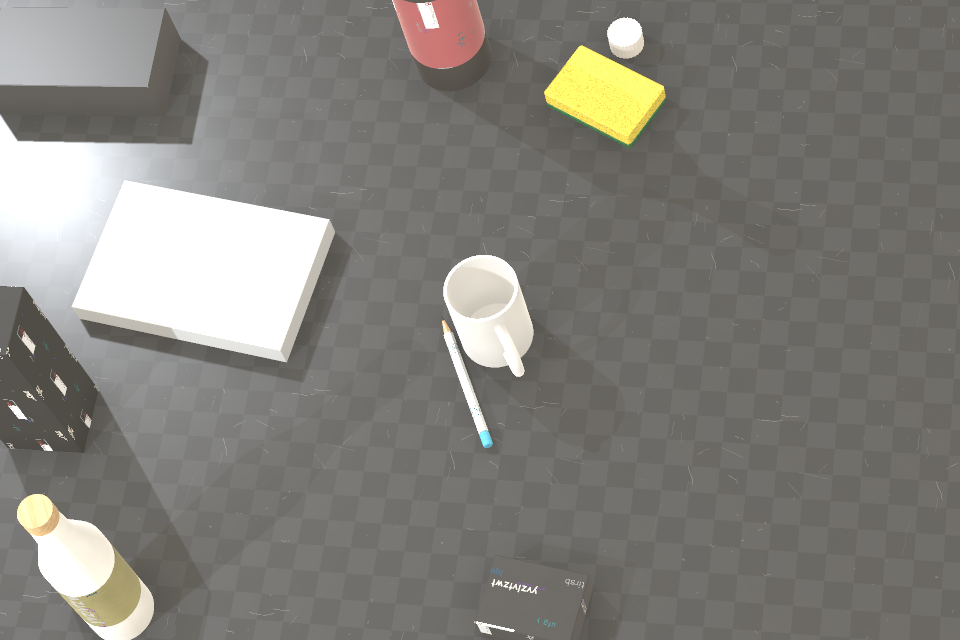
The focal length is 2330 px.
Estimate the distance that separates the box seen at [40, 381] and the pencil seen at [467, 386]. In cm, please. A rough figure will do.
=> 38
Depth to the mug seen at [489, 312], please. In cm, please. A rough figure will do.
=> 215
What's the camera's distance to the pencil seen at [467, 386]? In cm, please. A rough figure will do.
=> 211
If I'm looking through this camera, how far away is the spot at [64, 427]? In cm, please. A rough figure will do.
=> 211
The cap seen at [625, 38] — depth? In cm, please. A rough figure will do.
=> 224
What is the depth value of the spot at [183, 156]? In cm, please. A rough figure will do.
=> 229
